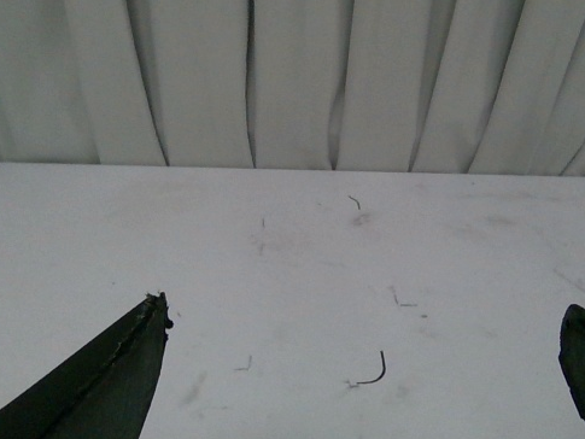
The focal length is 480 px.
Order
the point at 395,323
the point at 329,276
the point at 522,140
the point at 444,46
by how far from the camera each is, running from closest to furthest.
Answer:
the point at 395,323 → the point at 329,276 → the point at 444,46 → the point at 522,140

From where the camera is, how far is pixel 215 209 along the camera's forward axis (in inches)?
23.95

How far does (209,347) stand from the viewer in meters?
0.423

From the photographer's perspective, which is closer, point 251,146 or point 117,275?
point 117,275

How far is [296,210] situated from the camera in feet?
1.996

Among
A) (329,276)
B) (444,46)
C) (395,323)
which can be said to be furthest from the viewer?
(444,46)

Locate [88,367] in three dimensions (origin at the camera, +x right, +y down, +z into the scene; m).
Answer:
(-0.032, 0.023, 0.078)

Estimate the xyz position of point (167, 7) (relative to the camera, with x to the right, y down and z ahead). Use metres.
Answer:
(-0.143, -0.242, 0.544)

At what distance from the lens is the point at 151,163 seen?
692 mm

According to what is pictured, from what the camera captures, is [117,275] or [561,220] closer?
[117,275]

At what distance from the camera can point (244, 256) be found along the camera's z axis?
0.532 metres

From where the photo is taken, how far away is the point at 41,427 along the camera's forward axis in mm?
67

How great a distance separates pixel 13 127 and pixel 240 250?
378 mm

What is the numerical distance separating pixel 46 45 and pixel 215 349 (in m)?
0.429

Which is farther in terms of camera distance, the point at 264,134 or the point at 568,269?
the point at 264,134

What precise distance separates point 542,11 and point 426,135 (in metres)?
0.202

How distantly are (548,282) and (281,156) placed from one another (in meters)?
0.374

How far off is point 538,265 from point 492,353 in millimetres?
157

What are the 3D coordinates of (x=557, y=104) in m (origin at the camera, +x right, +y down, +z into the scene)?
(0.348, -0.151, 0.605)

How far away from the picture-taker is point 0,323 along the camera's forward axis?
44.6 centimetres

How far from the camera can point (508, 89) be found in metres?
0.588

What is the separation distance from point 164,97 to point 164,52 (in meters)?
0.060

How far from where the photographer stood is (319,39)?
56.2 centimetres
